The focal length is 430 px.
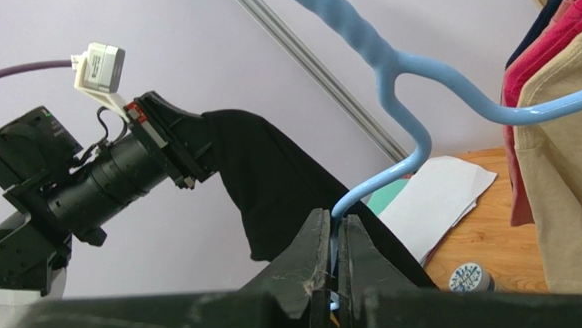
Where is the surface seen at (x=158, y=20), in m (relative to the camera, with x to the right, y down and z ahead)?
(-0.269, -0.297, 0.928)

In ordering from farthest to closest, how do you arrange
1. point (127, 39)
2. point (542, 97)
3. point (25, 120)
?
point (127, 39) → point (25, 120) → point (542, 97)

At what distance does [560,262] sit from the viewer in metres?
0.412

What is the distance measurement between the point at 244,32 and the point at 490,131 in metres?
0.601

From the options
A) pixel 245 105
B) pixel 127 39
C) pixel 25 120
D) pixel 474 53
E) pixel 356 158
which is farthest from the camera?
pixel 356 158

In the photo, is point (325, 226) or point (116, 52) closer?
point (325, 226)

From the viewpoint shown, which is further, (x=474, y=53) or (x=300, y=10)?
(x=300, y=10)

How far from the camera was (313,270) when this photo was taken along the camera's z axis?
8.9cm

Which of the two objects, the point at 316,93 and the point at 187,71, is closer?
the point at 187,71

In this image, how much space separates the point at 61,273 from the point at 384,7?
0.682 meters

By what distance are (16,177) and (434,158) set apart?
880 millimetres

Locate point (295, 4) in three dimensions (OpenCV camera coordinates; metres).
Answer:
(0.013, -0.353, 0.960)

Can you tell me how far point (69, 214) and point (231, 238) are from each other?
1.844ft

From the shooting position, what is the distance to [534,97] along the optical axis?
12.99 inches

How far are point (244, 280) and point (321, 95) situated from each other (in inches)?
19.15

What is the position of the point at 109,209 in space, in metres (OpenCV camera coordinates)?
(-0.173, 0.044, 0.436)

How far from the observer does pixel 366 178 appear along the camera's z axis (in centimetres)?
114.3

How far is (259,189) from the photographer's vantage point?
453 mm

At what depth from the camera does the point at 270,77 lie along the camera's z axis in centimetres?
103.7

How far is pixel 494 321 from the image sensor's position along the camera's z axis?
31 millimetres

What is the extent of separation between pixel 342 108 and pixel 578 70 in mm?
834

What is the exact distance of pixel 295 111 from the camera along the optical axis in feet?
3.482

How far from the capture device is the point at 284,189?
0.454 metres
